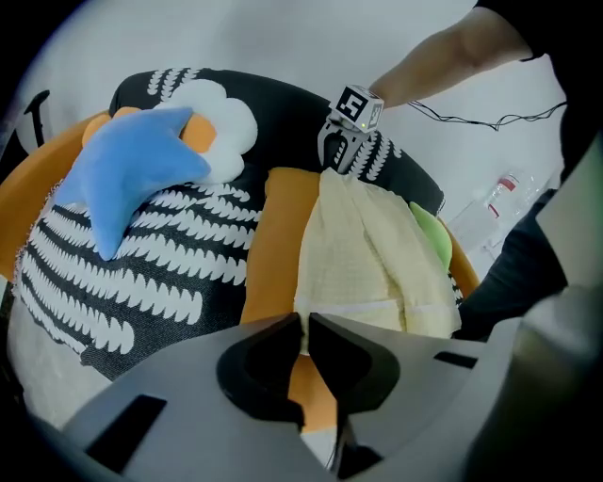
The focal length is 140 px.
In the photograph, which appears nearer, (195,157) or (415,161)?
(195,157)

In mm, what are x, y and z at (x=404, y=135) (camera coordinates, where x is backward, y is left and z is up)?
(-420, -418, 433)

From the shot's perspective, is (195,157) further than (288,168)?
No

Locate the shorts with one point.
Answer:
[363,253]

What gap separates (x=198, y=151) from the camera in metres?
0.272

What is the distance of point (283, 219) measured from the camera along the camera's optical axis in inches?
7.62

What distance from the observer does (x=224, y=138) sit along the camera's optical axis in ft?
0.952

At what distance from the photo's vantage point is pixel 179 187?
0.243 m

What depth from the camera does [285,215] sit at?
0.657 feet

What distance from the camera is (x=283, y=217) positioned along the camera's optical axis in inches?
7.71

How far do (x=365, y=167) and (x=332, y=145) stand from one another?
195 millimetres

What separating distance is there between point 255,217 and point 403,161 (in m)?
0.579

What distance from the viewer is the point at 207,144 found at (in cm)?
27.8

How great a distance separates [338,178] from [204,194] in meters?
0.293

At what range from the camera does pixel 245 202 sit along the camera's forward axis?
12.32 inches

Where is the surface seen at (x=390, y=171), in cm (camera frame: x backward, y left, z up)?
(-45.8, -33.8, 26.6)

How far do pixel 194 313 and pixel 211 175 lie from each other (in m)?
0.291

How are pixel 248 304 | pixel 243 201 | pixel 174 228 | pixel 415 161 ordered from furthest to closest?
pixel 415 161
pixel 243 201
pixel 174 228
pixel 248 304
